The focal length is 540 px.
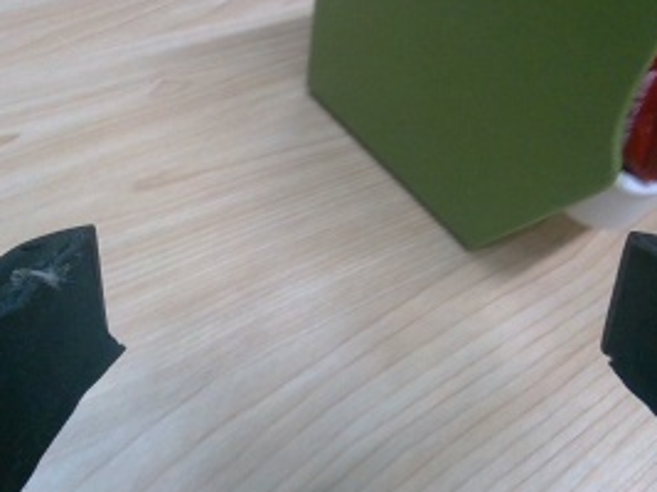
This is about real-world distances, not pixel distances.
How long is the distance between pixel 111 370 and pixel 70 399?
0.334 ft

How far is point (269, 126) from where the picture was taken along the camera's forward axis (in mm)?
249

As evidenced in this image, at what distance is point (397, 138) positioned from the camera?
0.724 ft

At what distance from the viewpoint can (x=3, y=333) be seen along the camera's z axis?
5.9 centimetres

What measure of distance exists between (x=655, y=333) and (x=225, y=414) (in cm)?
12.6

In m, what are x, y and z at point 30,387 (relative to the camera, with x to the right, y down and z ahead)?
(-0.037, 0.018, 0.065)

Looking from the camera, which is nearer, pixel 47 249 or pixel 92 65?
pixel 47 249

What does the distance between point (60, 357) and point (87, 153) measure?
177 millimetres

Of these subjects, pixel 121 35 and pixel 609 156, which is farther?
pixel 121 35

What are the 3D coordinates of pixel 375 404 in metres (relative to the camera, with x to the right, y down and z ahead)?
(0.015, 0.051, 0.174)

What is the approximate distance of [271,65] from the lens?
279 mm

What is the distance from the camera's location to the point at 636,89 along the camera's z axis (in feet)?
0.45

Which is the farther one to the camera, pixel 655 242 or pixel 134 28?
pixel 134 28

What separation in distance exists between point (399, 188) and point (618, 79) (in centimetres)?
10.6

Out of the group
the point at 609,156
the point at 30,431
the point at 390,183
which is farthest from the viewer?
the point at 390,183

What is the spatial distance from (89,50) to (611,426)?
0.28 metres

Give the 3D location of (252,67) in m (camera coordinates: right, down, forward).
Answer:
(-0.040, -0.093, 0.276)

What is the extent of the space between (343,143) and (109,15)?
0.16 meters

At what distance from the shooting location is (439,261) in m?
0.21

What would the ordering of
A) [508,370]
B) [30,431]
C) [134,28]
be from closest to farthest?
[30,431] → [508,370] → [134,28]

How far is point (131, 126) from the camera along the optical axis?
9.39 inches

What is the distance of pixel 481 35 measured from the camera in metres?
0.17

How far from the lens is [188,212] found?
0.21 metres
